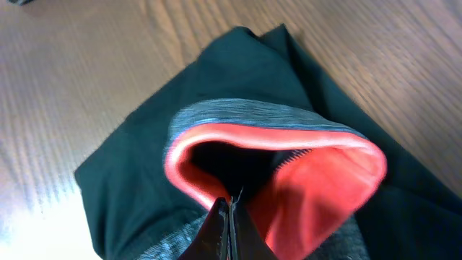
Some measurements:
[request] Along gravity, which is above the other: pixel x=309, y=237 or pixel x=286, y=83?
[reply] Pixel x=309, y=237
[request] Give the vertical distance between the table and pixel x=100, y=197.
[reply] 4.5 cm
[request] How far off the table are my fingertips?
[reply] 9.3 cm
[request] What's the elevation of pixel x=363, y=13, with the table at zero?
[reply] 0.0 cm
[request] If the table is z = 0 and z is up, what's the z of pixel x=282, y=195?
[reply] 5.6 cm
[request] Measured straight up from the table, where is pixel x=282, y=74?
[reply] 4.9 cm
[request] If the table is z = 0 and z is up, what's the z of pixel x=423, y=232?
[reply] 2.1 cm
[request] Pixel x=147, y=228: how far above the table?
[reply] 4.9 cm
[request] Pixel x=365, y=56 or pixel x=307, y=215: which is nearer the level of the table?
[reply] Pixel x=365, y=56
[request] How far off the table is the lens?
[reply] 19.2 cm
